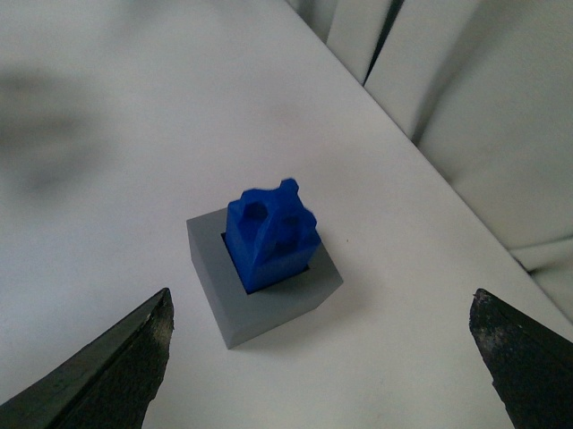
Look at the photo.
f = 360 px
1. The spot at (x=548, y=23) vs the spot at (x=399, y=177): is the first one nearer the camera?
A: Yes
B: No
A: Yes
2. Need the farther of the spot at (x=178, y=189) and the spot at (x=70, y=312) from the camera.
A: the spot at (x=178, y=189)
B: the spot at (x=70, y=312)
A: the spot at (x=178, y=189)
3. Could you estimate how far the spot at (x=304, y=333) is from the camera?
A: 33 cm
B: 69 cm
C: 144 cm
A: 33 cm
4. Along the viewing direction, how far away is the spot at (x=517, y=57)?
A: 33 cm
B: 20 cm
A: 33 cm
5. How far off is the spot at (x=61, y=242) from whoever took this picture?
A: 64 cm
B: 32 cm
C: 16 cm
B: 32 cm
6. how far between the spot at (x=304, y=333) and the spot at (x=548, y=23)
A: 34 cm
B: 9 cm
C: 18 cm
A: 34 cm
